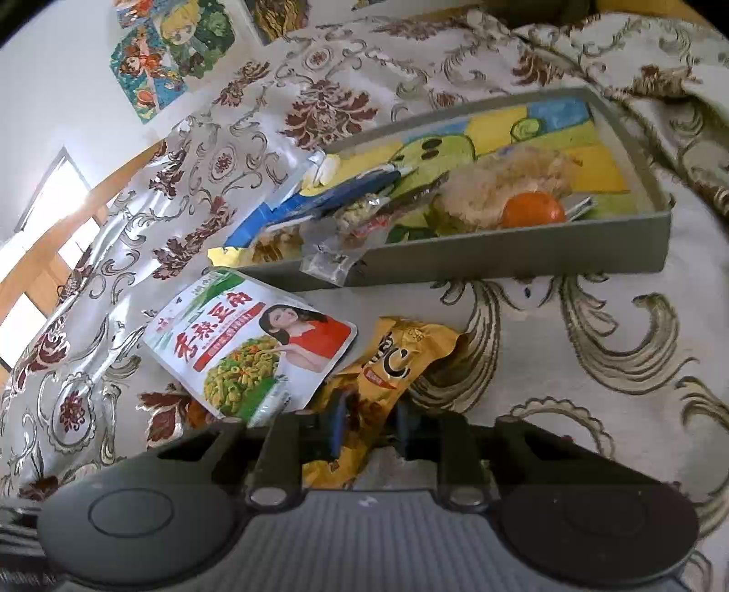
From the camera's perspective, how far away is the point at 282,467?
0.208ft

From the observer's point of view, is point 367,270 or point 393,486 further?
point 367,270

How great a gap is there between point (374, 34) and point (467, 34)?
0.582ft

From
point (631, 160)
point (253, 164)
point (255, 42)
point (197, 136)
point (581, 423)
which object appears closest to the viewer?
point (581, 423)

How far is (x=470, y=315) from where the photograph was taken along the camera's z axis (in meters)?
0.166

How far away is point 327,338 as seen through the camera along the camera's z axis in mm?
206

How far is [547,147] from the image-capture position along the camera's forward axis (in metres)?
0.245

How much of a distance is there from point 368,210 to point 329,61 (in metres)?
0.478

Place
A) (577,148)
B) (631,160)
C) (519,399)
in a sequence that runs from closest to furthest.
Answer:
(519,399) < (631,160) < (577,148)

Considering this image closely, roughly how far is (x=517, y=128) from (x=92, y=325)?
0.532 metres

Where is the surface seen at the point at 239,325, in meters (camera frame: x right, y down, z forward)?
(-0.089, 0.006, 0.220)

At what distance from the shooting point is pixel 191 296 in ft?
0.808

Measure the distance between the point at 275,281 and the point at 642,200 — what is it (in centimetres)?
26.0

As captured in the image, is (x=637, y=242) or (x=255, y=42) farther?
(x=255, y=42)

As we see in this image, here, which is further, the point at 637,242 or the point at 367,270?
the point at 367,270

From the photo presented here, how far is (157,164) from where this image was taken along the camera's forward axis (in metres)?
0.625

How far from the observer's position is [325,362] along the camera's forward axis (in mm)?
198

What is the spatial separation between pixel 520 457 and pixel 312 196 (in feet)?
1.285

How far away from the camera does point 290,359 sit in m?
0.199

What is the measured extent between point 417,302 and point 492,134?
9.16 inches

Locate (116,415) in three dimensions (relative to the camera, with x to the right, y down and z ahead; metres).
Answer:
(-0.202, 0.078, 0.207)

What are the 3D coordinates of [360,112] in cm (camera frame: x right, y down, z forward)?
(-1.4, -31.5, 45.2)

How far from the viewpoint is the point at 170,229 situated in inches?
18.86
